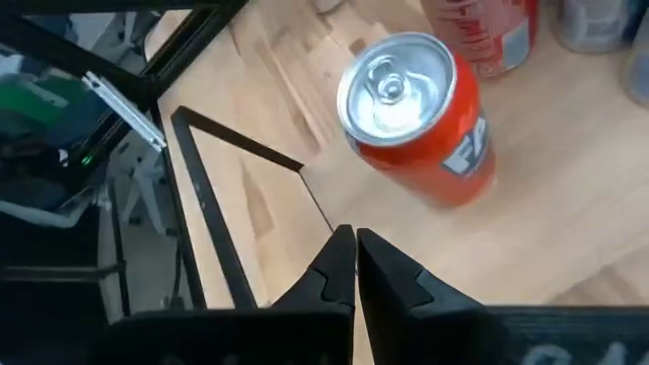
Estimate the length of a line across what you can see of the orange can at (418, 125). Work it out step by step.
Real span: about 6.1 cm
Opposite edges: (382, 171), (467, 63)
Apparent span = sqrt((467 - 382)^2 + (171 - 63)^2) = 137 px
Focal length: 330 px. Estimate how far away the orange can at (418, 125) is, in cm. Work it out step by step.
Distance from the camera = focal length * real span / apparent span = 330 * 6.1 / 137 = 14.7 cm
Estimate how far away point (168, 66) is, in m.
0.561
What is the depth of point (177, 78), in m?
0.568
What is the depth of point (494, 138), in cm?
23.5
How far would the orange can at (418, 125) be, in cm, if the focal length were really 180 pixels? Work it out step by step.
Distance from the camera = focal length * real span / apparent span = 180 * 6.1 / 137 = 8.0 cm
